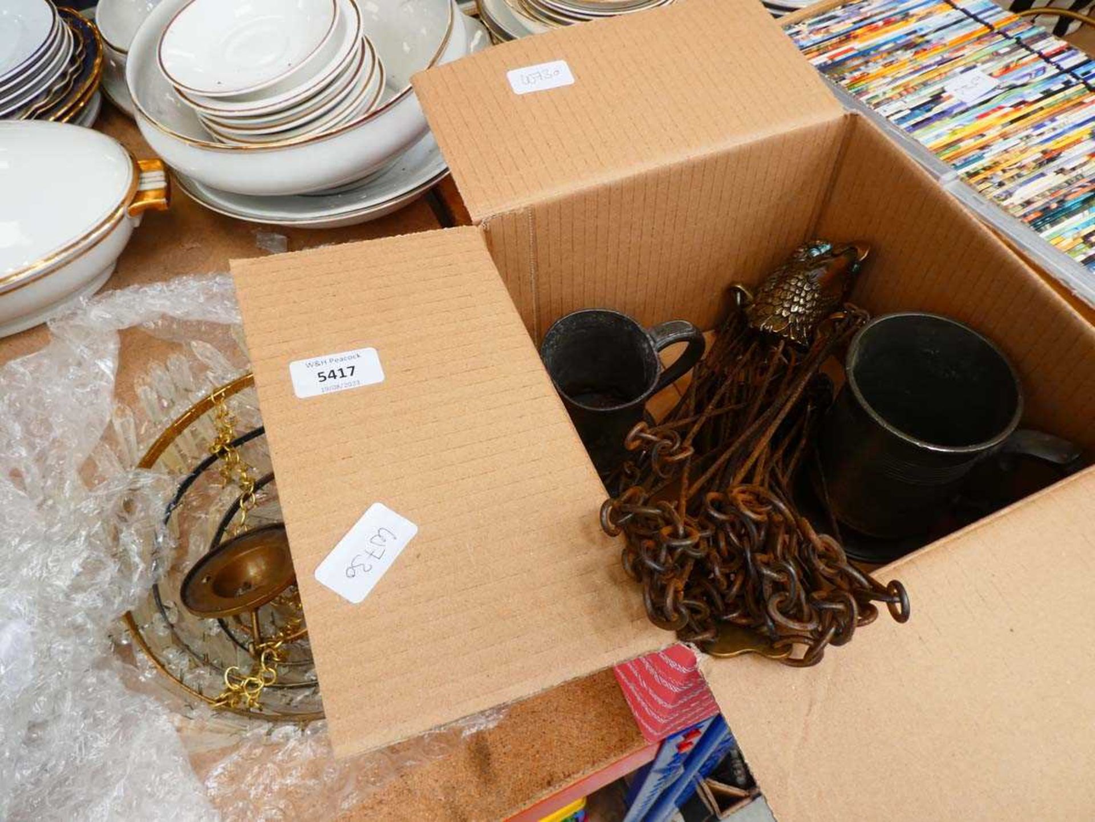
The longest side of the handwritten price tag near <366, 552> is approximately 6cm.
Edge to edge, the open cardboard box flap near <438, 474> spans 18cm.
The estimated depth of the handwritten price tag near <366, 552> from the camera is 54cm.
